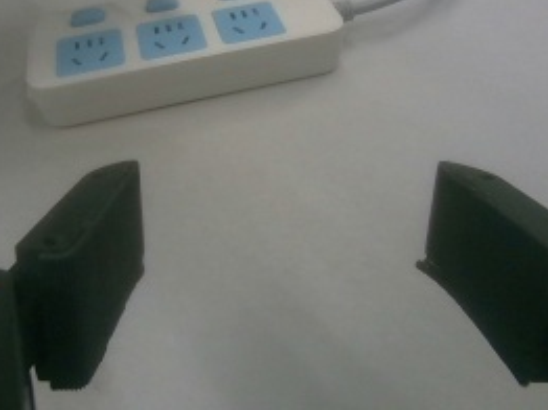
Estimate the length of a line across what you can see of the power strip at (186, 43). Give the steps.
True size ~ 16.3 cm
Endpoints: (29, 75), (340, 13)
Size in the image = sqrt((340 - 29)**2 + (75 - 13)**2) = 317 px
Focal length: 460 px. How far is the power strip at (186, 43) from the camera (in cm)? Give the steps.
Distance from the camera = focal length * true size / size in the image = 460 * 16.3 / 317 = 23.7 cm
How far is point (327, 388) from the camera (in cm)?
15.5
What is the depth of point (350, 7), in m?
0.27
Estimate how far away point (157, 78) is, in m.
0.23
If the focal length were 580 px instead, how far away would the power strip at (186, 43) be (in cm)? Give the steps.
Distance from the camera = focal length * true size / size in the image = 580 * 16.3 / 317 = 29.8 cm
